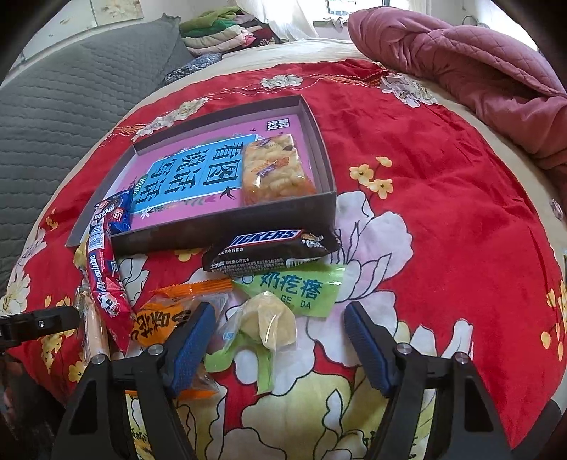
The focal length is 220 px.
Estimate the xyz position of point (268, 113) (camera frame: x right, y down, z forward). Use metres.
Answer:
(-0.018, -0.197, 0.274)

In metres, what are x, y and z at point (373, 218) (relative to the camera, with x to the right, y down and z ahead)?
(0.067, -0.021, 0.147)

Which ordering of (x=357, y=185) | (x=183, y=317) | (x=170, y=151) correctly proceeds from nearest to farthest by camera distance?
(x=183, y=317) < (x=357, y=185) < (x=170, y=151)

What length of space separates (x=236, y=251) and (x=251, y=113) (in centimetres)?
24.9

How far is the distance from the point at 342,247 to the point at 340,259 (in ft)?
0.03

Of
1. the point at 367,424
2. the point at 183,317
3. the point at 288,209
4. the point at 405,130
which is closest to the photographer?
the point at 367,424

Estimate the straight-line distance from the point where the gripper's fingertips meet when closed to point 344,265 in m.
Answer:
0.05

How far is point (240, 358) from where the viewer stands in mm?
109

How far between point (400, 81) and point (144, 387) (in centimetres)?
53.2

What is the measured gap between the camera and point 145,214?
0.20m

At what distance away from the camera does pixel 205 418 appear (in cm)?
8.8

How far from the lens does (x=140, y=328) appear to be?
0.10 meters

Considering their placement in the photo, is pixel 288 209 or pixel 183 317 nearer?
pixel 183 317

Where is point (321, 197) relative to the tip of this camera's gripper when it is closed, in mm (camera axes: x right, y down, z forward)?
(24, -67, 1)

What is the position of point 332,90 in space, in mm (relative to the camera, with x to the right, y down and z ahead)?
(90, -276, 300)

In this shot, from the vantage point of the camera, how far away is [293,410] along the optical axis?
8.5 centimetres

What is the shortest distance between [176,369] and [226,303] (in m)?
0.07

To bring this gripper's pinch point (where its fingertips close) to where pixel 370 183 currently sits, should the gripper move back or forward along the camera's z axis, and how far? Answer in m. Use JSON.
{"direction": "forward", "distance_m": 0.042}

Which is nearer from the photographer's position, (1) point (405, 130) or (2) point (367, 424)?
(2) point (367, 424)

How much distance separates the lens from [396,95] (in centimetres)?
28.5

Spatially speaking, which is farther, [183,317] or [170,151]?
[170,151]

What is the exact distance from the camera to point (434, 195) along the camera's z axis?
155 mm

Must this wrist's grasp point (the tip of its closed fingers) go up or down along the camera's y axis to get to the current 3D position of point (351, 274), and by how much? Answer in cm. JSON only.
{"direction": "up", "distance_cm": 2.0}

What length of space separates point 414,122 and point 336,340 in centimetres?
30.9

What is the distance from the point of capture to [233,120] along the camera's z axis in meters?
0.28

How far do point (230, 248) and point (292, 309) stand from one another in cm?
5.2

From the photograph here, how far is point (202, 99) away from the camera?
39.2 cm
